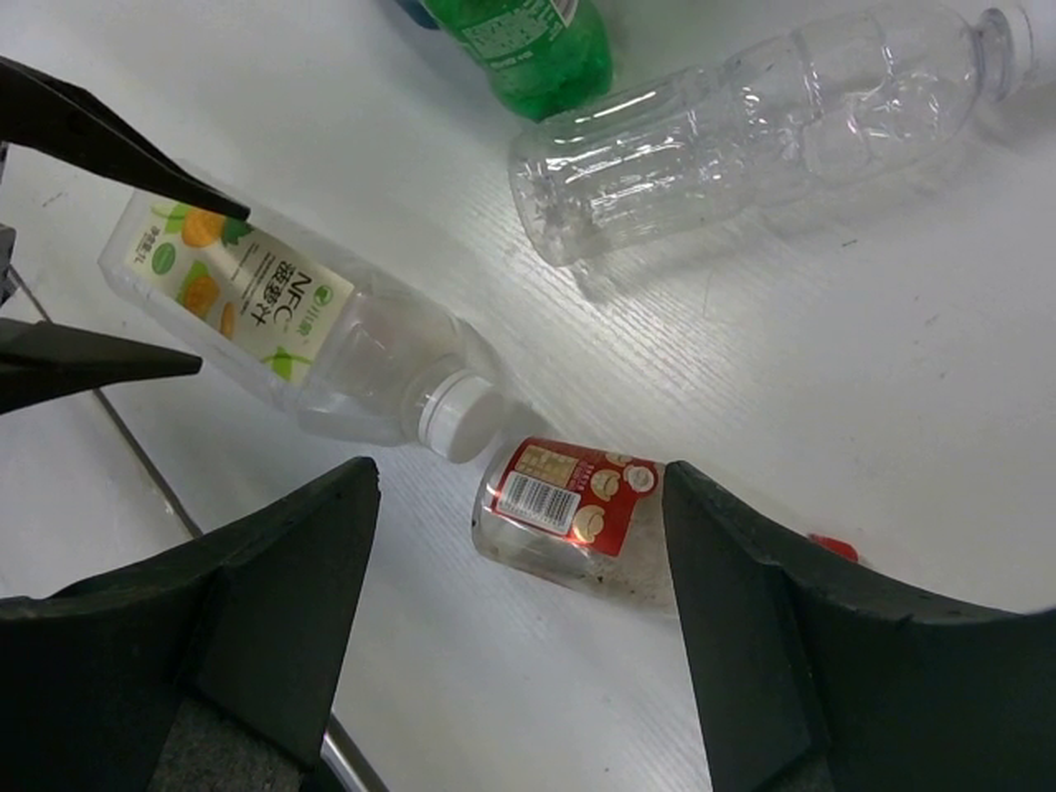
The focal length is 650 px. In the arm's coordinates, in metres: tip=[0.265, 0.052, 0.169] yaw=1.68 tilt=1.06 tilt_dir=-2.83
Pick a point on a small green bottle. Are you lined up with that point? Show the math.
Small green bottle: pixel (545, 56)
Going straight down, the gripper lands at: (635, 483)
Offset right in the image ≈ -0.029 m
Offset up in the image ≈ 0.180 m
Image right, in the arm's axes = (cos(yaw), sin(yaw)) = (cos(1.68), sin(1.68)) = (-0.109, 0.994)
Image up, in the arm's axes = (-sin(yaw), cos(yaw)) = (-0.994, -0.109)
Move = offset right · image right + offset up · image up = -0.029 · (-0.109, 0.994) + 0.180 · (-0.994, -0.109) = (-0.176, -0.048) m
New position = tip + move = (0.265, 0.052) + (-0.176, -0.048) = (0.089, 0.004) m
Distance to move = √((-0.176)² + (-0.048)²) = 0.182 m
Lined up (within 0.02 m)? 0.182 ≥ 0.02, so no
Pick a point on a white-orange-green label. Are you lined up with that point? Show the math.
White-orange-green label: pixel (273, 301)
Going straight down, the gripper lands at: (635, 483)
Offset right in the image ≈ -0.151 m
Offset up in the image ≈ 0.080 m
Image right, in the arm's axes = (cos(yaw), sin(yaw)) = (cos(1.68), sin(1.68)) = (-0.109, 0.994)
Image up, in the arm's axes = (-sin(yaw), cos(yaw)) = (-0.994, -0.109)
Move = offset right · image right + offset up · image up = -0.151 · (-0.109, 0.994) + 0.080 · (-0.994, -0.109) = (-0.063, -0.159) m
New position = tip + move = (0.265, 0.052) + (-0.063, -0.159) = (0.202, -0.107) m
Distance to move = √((-0.063)² + (-0.159)²) = 0.171 m
Lined up (within 0.02 m)? 0.171 ≥ 0.02, so no
